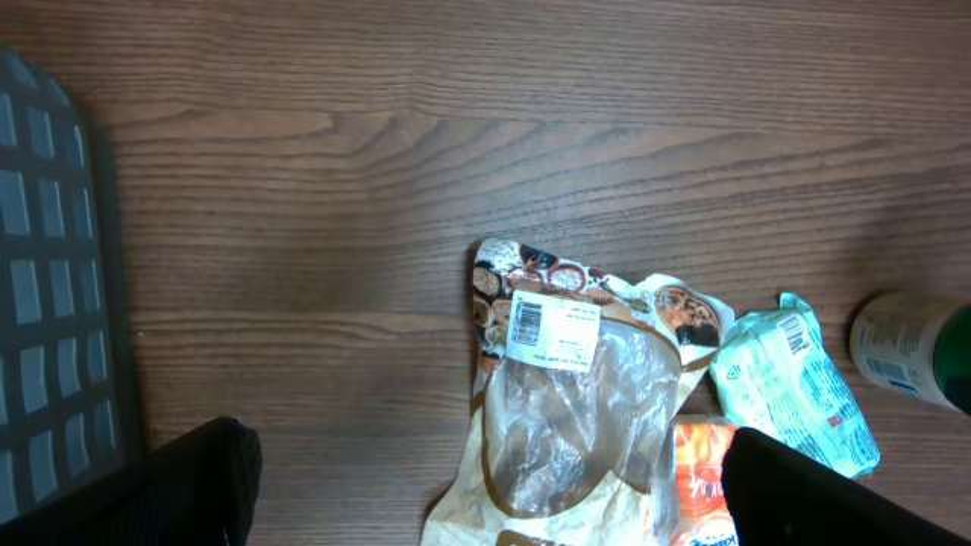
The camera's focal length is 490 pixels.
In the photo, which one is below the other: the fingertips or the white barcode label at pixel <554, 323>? The fingertips.
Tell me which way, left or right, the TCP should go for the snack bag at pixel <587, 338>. Right.
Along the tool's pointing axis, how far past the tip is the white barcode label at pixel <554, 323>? About 16.0 centimetres.
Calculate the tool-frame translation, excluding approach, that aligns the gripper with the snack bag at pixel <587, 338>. Right by 5.5 centimetres, then down by 7.8 centimetres.
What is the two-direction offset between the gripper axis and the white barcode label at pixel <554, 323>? Right by 3.7 centimetres, then down by 7.1 centimetres.
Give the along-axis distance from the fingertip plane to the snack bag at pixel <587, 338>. About 15.6 centimetres.
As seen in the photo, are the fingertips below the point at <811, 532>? No.
